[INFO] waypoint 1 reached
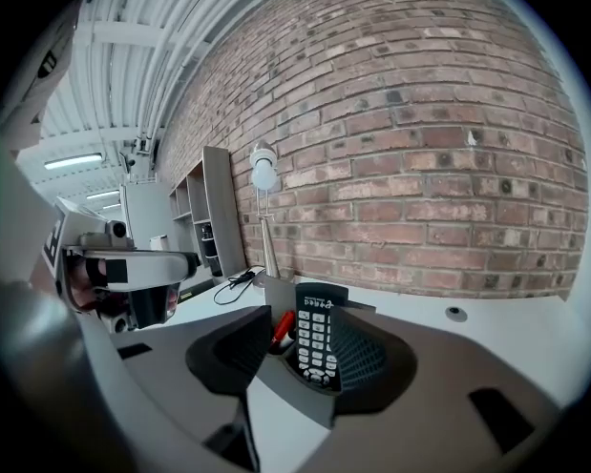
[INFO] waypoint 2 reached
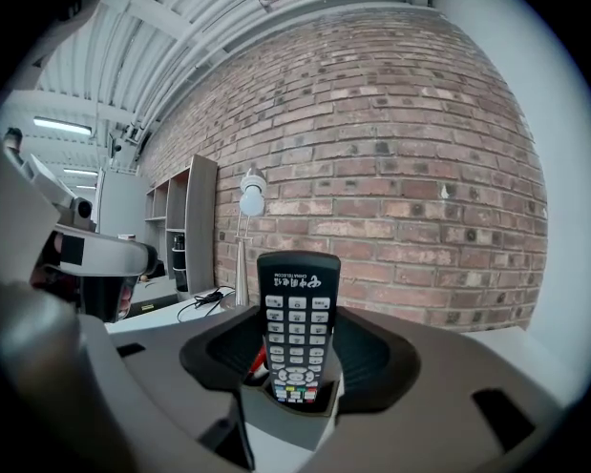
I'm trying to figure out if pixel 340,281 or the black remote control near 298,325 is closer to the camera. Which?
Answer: the black remote control near 298,325
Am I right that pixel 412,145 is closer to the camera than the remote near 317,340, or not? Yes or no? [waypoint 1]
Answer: no
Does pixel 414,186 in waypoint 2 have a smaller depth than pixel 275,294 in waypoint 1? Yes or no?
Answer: no
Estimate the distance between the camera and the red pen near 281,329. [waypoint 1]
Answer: 17.2 cm
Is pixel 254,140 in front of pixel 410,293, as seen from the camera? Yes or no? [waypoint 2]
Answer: no
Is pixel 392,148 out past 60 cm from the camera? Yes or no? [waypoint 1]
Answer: no
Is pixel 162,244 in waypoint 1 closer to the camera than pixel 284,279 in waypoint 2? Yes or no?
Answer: no
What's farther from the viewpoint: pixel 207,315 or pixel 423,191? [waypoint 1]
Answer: pixel 207,315
